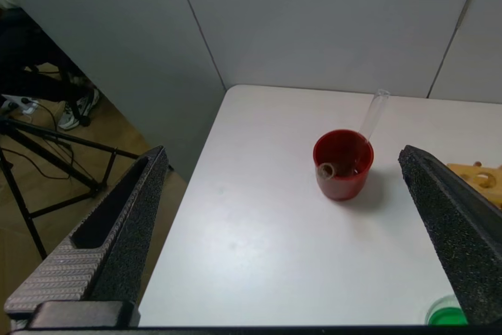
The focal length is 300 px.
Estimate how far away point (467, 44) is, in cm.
42.8
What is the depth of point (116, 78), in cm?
77.1
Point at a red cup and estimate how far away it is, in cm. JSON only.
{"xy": [344, 151], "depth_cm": 46.6}
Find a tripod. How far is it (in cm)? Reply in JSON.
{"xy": [4, 125], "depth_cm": 107.7}
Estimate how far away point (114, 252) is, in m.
0.078
